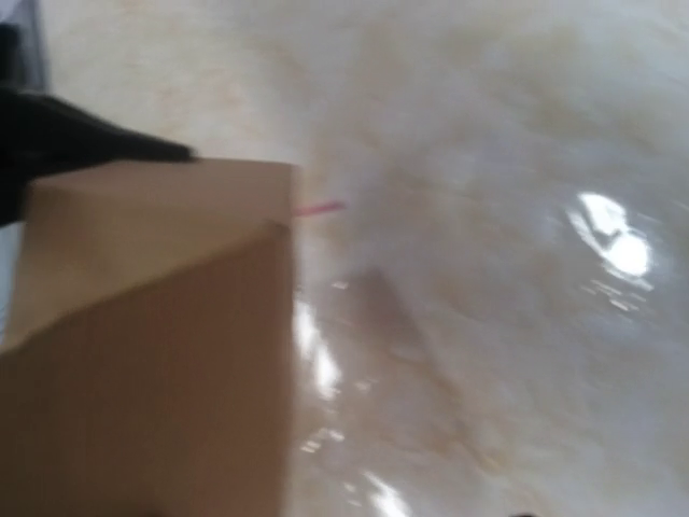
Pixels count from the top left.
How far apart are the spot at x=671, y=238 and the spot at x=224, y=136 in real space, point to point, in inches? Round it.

11 in

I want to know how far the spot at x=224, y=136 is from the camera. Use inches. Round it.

15 in

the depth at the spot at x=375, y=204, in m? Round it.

0.30 m

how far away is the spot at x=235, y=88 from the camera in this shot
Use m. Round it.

0.38 m

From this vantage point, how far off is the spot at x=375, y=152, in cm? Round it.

31 cm

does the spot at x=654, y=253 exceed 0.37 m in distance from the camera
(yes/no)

no

